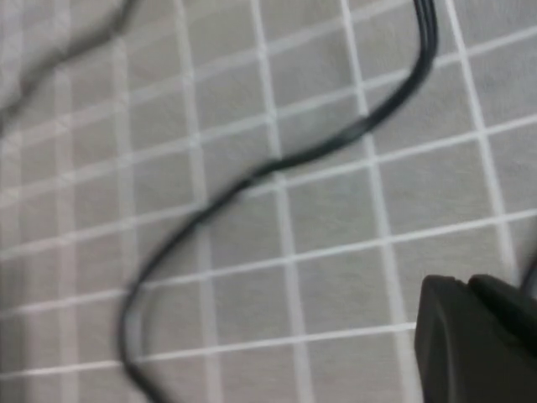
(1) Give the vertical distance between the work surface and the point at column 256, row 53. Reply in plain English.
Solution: It's 0.0 centimetres up.
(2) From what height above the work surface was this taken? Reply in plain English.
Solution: It's 23.6 centimetres up.
